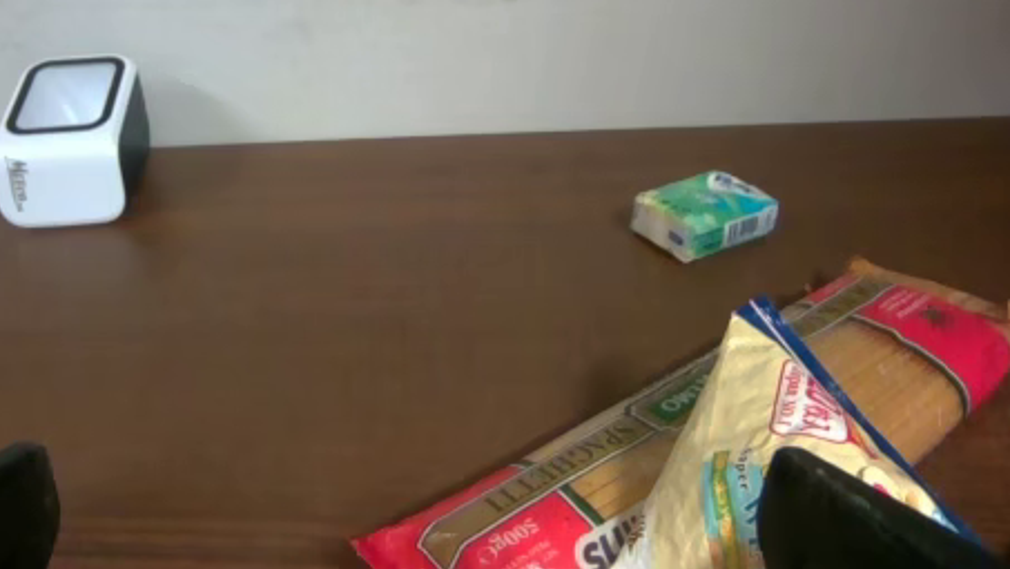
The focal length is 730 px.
Query: After the wrist spins the camera 360 degrees about its viewing axis, where does the small green box located at column 705, row 213 appear, right or left?
Result: right
Query: Suppose someone pokes the small green box located at column 705, row 213 so it slides right in the picture; does it go toward the centre or away from the centre of the frame?
Result: away from the centre
